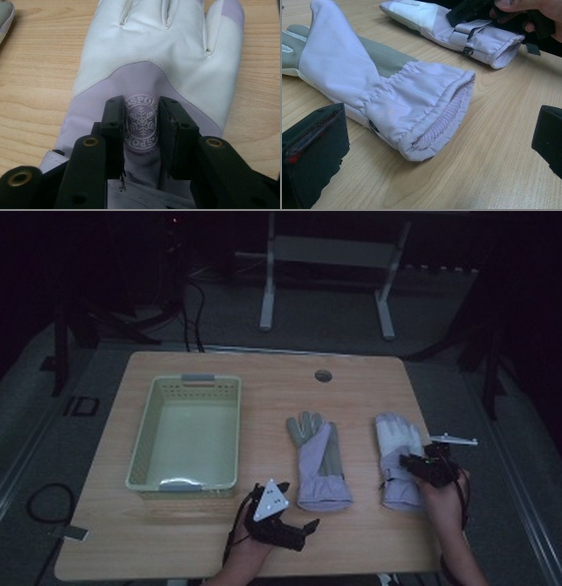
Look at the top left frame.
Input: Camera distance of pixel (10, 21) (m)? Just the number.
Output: 0.176
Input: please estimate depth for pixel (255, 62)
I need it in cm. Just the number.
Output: 15.3
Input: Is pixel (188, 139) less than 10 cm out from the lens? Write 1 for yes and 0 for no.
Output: 1
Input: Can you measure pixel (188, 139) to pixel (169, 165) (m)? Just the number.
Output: 0.014
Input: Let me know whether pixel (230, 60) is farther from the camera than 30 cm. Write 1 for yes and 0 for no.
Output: 0
